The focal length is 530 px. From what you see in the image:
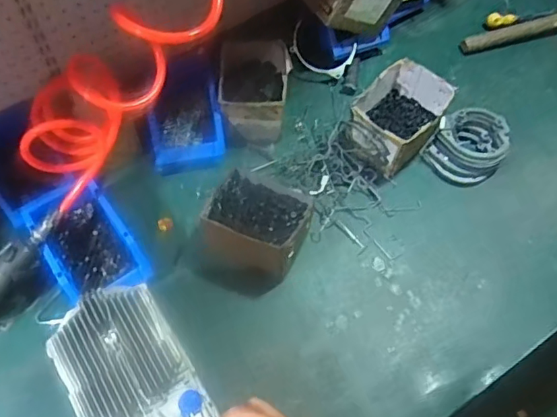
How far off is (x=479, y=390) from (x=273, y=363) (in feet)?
0.904

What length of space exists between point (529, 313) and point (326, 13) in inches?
21.96

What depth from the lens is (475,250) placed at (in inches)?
32.41

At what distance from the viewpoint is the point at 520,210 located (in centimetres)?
86.0

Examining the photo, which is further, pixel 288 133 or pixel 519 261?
pixel 288 133

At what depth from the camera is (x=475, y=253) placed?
82.1cm

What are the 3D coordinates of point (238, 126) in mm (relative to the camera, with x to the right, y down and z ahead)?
(-67, -136, 867)

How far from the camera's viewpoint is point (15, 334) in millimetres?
739

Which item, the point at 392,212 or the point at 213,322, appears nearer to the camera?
the point at 213,322

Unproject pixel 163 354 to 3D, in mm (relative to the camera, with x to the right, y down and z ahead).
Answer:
(-124, 158, 561)

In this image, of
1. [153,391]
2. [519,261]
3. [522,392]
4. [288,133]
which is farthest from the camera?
[522,392]

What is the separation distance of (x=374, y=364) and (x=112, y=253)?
1.353ft

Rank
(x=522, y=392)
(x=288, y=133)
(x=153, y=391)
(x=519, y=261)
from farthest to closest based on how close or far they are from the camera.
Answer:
1. (x=522, y=392)
2. (x=288, y=133)
3. (x=519, y=261)
4. (x=153, y=391)

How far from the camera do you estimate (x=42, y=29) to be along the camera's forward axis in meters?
0.781

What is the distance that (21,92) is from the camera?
2.747ft

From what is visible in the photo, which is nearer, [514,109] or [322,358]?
[322,358]

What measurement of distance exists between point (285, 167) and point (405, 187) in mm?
198

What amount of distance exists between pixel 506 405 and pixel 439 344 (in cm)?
81.6

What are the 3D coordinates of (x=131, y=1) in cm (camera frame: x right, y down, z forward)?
(-23.8, -33.7, 83.6)

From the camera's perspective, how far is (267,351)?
0.744 meters

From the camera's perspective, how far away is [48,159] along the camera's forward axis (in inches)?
27.05

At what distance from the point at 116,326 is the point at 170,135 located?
1.378 feet

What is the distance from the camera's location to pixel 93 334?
0.568m
